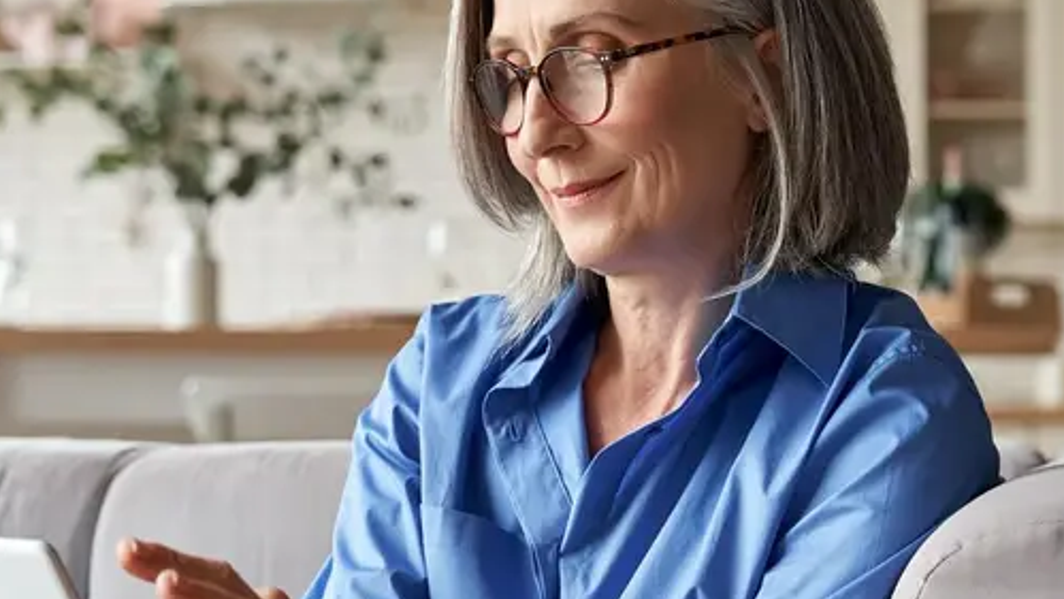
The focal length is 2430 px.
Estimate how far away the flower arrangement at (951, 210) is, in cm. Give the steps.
Edge pixels: (909, 264), (995, 191)
Actual span ≈ 26.3 cm
Span in pixels = √((995 − 909)² + (264 − 191)²) = 113 px
Depth = focal length × actual span / span in pixels = 2430 × 26.3 / 113 = 565.6 cm
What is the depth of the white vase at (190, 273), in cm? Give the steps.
Edge pixels: (191, 202), (190, 328)
Actual span ≈ 27.1 cm
Span in pixels = √((191 − 190)² + (328 − 202)²) = 126 px
Depth = focal length × actual span / span in pixels = 2430 × 27.1 / 126 = 522.6 cm
